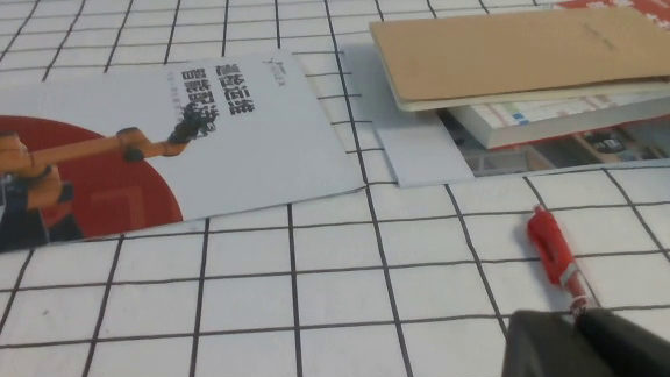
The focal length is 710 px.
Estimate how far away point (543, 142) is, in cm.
44.9
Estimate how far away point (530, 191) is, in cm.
40.9
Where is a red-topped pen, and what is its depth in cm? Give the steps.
Position in the image: (544, 233)
Endpoints: (544, 266), (571, 253)
Size in pixels = sqrt((571 - 544)^2 + (266 - 253)^2) = 30 px
Physical size: about 1.4 cm
Depth = focal length * physical size / size in pixels = 710 * 1.4 / 30 = 33.1 cm
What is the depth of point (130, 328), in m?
0.334
